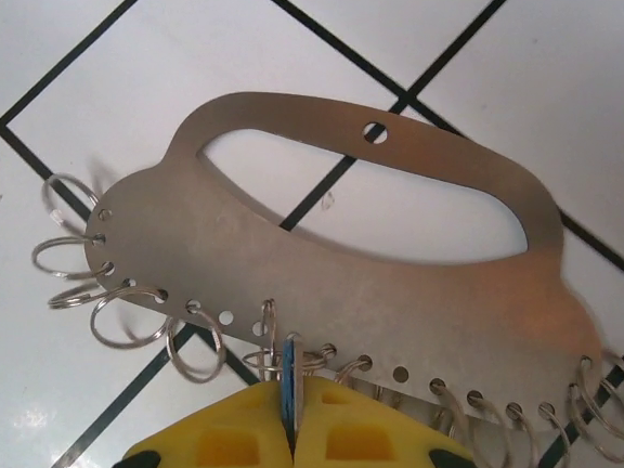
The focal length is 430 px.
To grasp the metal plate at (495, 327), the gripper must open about 3.0 inches.
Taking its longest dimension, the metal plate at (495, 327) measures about 5.6 inches.
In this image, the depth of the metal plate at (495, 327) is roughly 4.9 inches.
